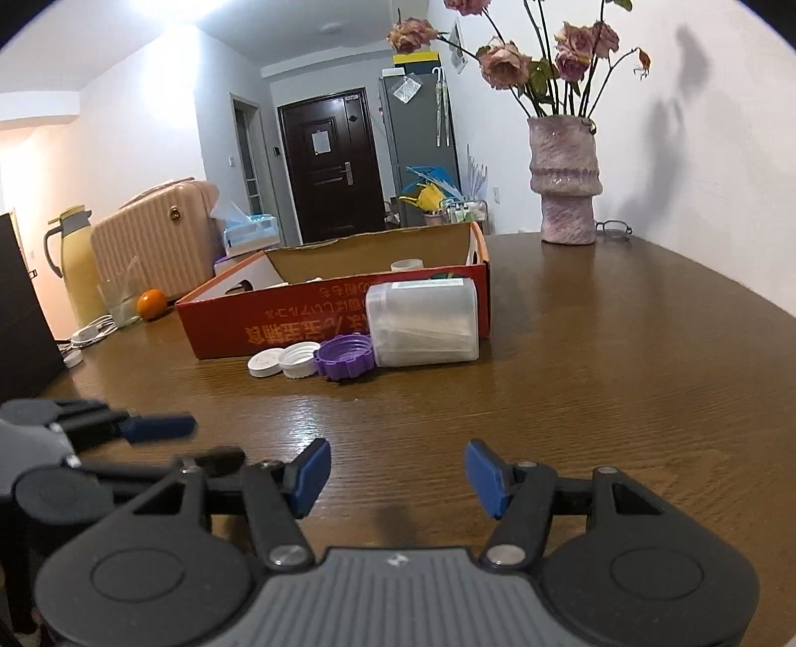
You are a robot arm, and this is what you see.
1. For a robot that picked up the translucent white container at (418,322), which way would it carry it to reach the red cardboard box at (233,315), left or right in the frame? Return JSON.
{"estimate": "left"}
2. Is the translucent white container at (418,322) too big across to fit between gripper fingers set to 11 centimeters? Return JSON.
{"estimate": false}
